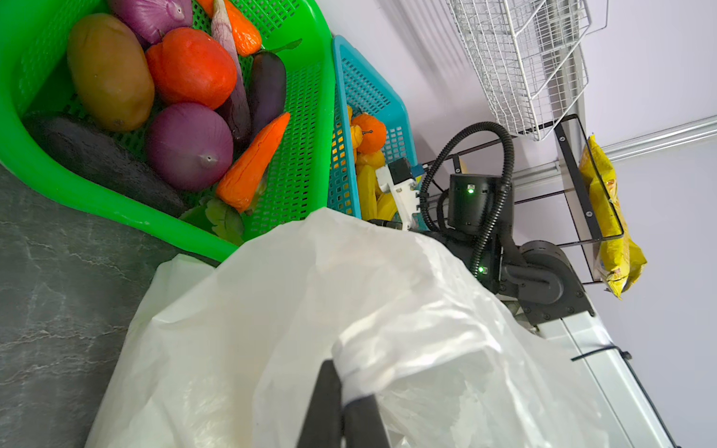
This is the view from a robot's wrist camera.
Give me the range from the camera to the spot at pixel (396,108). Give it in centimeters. 63.5cm
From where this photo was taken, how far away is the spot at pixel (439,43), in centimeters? 52.9cm
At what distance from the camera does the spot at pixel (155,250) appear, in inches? 10.9in
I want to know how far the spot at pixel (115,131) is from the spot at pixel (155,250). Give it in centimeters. 10.3cm
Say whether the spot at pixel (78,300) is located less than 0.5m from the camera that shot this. Yes
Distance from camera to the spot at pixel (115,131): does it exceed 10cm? Yes
